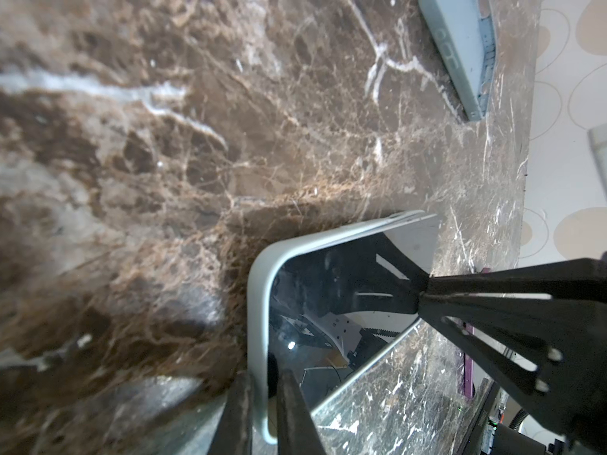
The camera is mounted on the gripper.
How far must the end effector travel sideways and vertically to aim directly at the phone? Give it in centimeters.

The horizontal and vertical correction to target the phone is 3.3 centimeters to the right and 1.9 centimeters up.

How much more forward travel do the fingers need to be level with the phone? Give it in centimeters.

Only counting the approach direction, the phone is forward of the fingertip plane by 3.2 centimeters.

